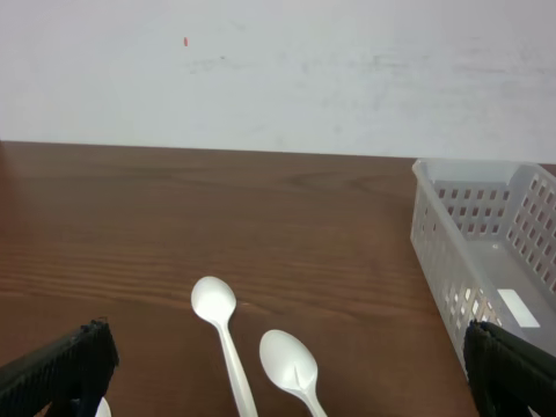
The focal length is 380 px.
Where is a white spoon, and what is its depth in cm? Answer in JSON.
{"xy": [289, 363], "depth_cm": 27.7}
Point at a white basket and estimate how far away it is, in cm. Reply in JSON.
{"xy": [510, 233], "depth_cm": 40.2}
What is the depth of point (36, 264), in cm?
37.0
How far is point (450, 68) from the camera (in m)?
0.527
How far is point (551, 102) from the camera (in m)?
0.541
